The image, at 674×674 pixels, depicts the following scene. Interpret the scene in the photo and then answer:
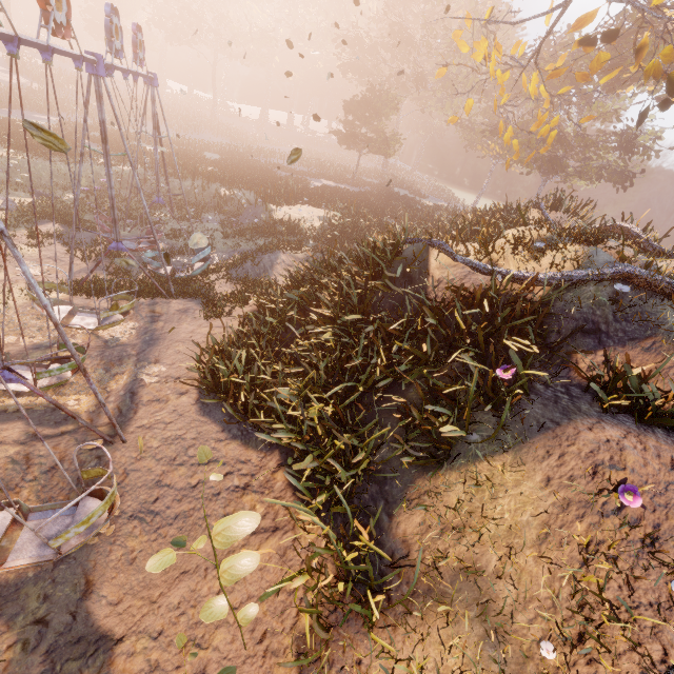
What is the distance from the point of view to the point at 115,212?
9.59 m

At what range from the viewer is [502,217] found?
14781mm

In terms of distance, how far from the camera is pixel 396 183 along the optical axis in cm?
4662

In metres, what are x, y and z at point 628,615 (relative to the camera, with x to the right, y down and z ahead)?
(3.15, 3.02, 3.65)

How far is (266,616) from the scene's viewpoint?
16.1 feet

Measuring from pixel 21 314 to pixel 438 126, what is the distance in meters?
72.7

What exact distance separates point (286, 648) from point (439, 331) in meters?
5.53

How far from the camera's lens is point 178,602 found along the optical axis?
5.03m

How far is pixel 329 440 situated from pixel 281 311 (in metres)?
5.73

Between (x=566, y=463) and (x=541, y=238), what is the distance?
7457mm

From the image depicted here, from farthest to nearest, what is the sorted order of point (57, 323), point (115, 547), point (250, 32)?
point (250, 32) > point (115, 547) > point (57, 323)

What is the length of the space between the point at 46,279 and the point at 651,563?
1543 cm

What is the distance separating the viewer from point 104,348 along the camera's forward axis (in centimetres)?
903

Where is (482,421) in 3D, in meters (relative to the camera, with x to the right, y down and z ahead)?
(2.45, 1.42, 5.66)

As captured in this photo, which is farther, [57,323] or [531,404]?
[531,404]

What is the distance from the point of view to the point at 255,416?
7.59 m

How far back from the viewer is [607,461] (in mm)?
4438

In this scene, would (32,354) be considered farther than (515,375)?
Yes

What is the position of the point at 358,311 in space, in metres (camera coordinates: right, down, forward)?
(0.52, -0.62, 8.16)

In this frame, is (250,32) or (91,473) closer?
(91,473)

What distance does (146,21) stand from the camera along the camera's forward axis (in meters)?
46.7

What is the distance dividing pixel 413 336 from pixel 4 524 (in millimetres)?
7305

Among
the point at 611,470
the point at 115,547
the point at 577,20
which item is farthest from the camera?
the point at 577,20
